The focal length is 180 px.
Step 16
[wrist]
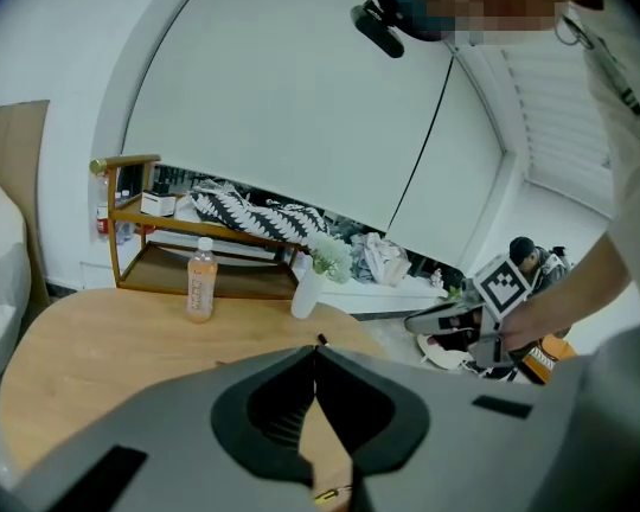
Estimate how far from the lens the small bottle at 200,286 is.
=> 0.348 m
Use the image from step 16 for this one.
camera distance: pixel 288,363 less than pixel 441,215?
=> yes
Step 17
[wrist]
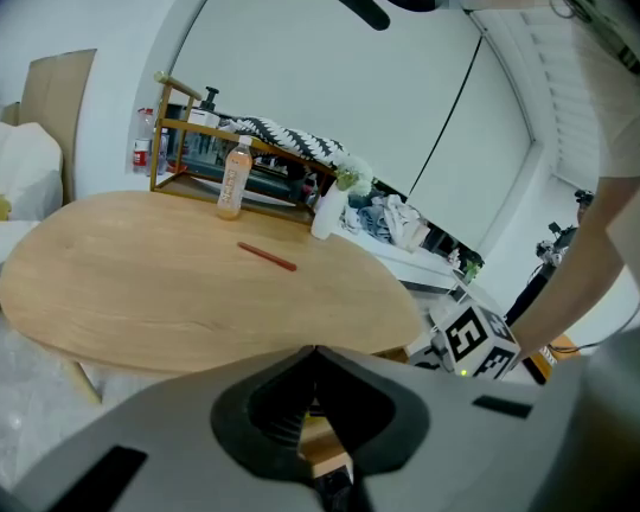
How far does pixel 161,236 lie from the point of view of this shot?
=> 0.293 m
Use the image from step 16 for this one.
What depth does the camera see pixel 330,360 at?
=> 0.086 m
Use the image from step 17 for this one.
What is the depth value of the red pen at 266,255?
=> 0.388 m
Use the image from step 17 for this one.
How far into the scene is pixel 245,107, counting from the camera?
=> 0.746 m
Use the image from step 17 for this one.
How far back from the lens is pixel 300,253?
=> 0.475 m
